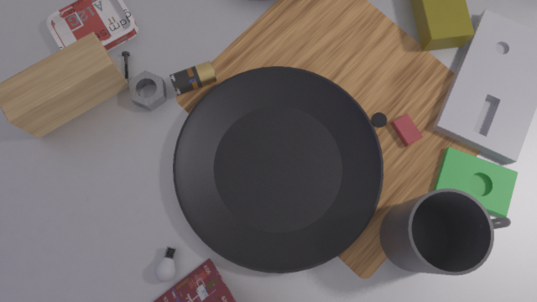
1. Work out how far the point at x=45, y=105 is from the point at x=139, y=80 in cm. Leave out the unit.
10.5
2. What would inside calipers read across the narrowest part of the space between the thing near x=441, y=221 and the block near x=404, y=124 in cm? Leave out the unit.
6.4
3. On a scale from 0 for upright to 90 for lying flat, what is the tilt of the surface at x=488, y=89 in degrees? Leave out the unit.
90
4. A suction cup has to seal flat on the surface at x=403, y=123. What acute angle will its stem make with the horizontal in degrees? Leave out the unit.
90
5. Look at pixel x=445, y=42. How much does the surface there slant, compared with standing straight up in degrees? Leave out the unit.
0
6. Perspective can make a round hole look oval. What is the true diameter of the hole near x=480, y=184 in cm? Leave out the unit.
2.7
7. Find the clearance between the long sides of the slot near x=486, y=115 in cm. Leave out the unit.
1.6
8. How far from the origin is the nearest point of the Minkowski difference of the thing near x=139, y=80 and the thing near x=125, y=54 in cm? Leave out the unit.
1.1
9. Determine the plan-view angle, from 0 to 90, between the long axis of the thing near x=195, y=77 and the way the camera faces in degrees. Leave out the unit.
64
